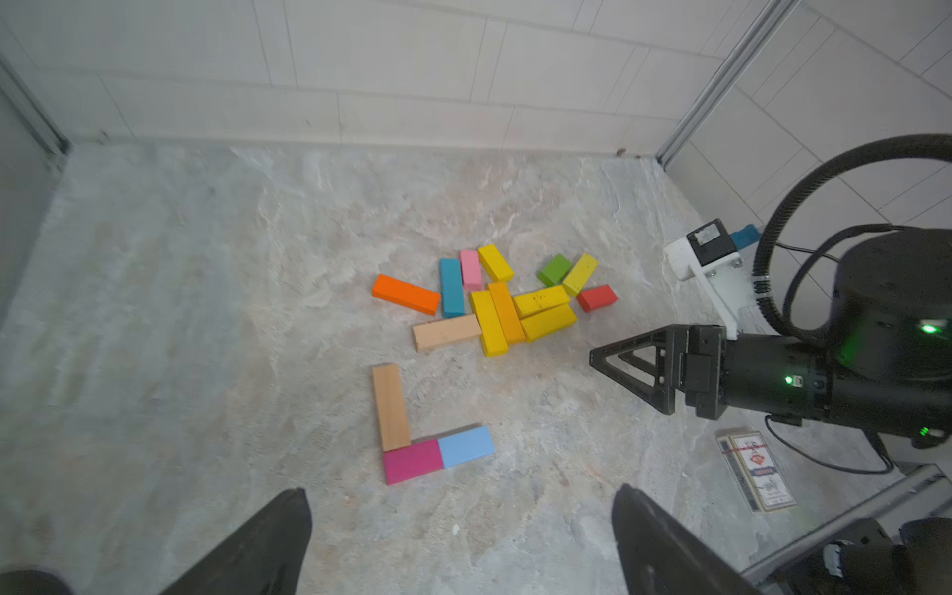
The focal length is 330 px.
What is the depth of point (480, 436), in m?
0.36
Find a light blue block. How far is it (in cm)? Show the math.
Location: (466, 445)
Edge pixels: (442, 454), (492, 439)
Size in the image = √((492 − 442)² + (454 − 439)²) = 52 px
True size ≈ 5.6 cm
Depth = focal length × true size ÷ size in the image = 330 × 5.6 ÷ 52 = 35.5 cm
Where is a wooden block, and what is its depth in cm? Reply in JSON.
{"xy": [390, 407], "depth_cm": 35.8}
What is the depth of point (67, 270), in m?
0.36
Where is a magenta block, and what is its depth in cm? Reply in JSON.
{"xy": [411, 461], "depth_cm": 33.6}
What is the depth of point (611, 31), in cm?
56.8
